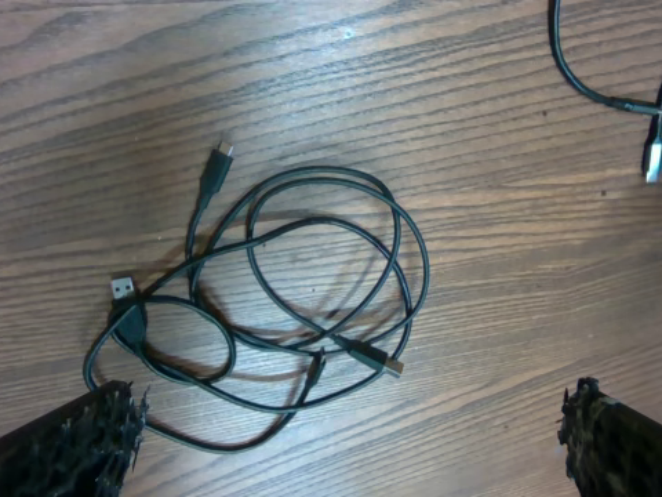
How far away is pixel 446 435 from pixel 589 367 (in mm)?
140

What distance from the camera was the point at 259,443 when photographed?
1.096ft

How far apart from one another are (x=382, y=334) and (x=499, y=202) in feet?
0.408

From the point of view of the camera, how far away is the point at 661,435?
0.224ft

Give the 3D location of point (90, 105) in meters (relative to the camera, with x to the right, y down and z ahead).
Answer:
(-0.128, -0.076, 0.247)

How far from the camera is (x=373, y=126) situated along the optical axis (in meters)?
0.277

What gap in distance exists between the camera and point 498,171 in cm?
30.2

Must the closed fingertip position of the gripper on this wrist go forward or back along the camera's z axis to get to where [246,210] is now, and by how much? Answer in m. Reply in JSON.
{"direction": "forward", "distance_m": 0.184}

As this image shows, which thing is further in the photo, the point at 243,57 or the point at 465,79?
the point at 465,79

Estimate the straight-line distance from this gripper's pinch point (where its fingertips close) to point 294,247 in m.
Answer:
0.203

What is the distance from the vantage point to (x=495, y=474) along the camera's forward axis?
0.396m

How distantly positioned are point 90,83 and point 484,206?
9.86 inches

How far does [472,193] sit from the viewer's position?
30.3 cm

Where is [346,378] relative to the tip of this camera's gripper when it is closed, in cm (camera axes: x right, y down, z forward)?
(0.7, 6.3, 23.7)

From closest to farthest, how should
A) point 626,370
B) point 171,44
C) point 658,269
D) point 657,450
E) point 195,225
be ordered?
point 657,450 → point 171,44 → point 195,225 → point 658,269 → point 626,370

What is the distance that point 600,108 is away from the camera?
30.1 centimetres

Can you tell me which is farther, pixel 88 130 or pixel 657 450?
pixel 88 130

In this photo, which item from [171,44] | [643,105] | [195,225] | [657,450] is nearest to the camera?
[657,450]

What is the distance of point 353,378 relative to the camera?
33.3 cm

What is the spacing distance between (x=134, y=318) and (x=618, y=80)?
35.6 cm

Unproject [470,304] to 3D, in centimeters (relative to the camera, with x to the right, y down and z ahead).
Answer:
(10.6, 4.2, 33.2)

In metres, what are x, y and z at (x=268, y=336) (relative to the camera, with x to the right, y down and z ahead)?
(-0.042, 0.060, 0.309)

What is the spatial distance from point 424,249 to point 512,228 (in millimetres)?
81

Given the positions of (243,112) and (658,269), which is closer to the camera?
(243,112)

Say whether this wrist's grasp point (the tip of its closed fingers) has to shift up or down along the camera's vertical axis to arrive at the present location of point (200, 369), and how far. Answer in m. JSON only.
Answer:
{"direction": "down", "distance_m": 0.048}

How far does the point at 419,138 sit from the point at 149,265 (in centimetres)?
18.6

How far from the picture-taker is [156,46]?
24.3 cm
